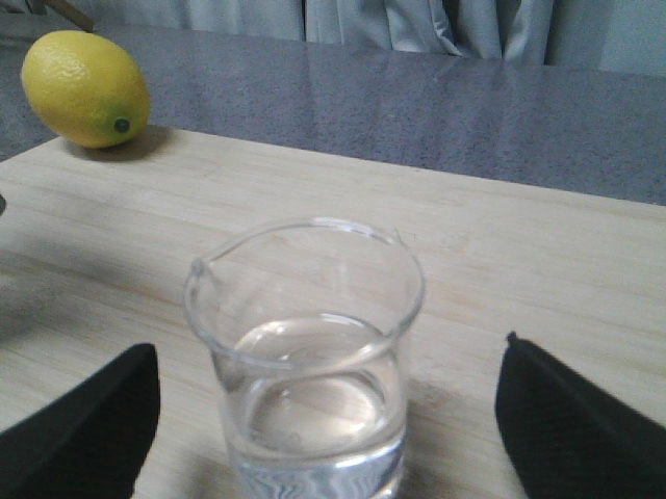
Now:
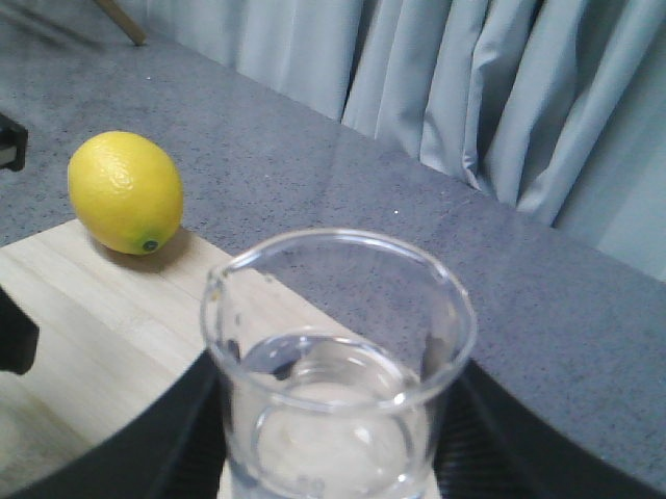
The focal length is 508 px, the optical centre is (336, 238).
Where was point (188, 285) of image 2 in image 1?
[175, 160]
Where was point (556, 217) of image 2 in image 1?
[546, 52]
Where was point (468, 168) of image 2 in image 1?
[443, 36]
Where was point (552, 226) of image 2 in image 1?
[545, 63]
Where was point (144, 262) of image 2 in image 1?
[125, 154]
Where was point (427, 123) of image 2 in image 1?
[390, 8]
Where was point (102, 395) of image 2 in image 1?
[104, 245]
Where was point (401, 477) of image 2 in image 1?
moved
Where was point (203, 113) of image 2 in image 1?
[164, 62]
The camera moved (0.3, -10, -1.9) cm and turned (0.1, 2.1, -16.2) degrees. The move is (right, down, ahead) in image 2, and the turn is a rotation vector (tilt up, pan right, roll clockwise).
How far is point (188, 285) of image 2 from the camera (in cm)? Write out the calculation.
Match in image 1: (175, 160)
Lens distortion: small
With the camera's turn undone = (175, 160) rotated by (-0.1, -2.1, 16.2) degrees = (183, 115)
Shift in y = 115 - 285 = -170 px
Pixels from centre = 115 - 238 = -123 px
Depth = (focal length * move down - pixels from centre * move ahead) / shift = (508 * (-10) - (-123) * (-1.9)) / (-170) = (-5080 - 233.7) / (-170) = -5313.7 / (-170) = 31.3 cm
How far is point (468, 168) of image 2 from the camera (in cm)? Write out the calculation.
Match in image 1: (443, 36)
Lens distortion: small
With the camera's turn undone = (443, 36) rotated by (-0.1, -2.1, 16.2) degrees = (475, 74)
Shift in y = 74 - 168 = -94 px
Pixels from centre = 74 - 238 = -164 px
Depth = (focal length * move down - pixels from centre * move ahead) / shift = (508 * (-10) - (-164) * (-1.9)) / (-94) = (-5080 - 311.6) / (-94) = -5391.6 / (-94) = 57.4 cm
